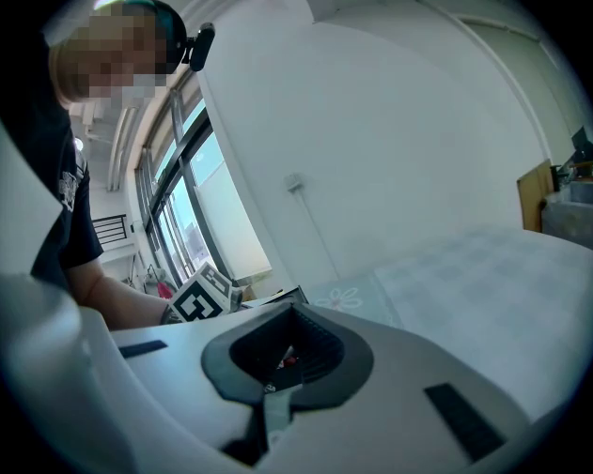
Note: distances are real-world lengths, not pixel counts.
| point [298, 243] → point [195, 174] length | 1688 mm |
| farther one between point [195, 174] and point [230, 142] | point [195, 174] |
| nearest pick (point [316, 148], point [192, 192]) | point [316, 148] |
